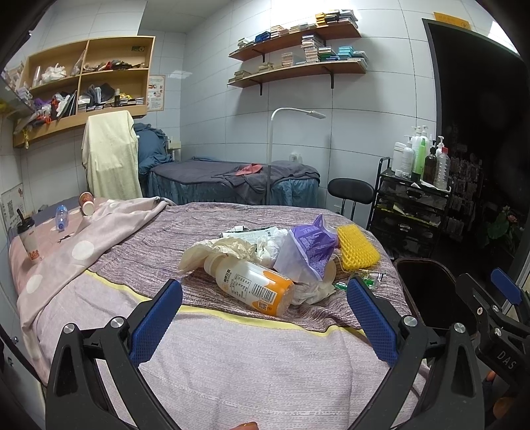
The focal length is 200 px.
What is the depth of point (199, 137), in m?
2.35
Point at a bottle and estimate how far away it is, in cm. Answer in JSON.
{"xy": [262, 288], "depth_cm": 25.5}
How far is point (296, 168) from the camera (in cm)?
122.1
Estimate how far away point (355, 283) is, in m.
0.10
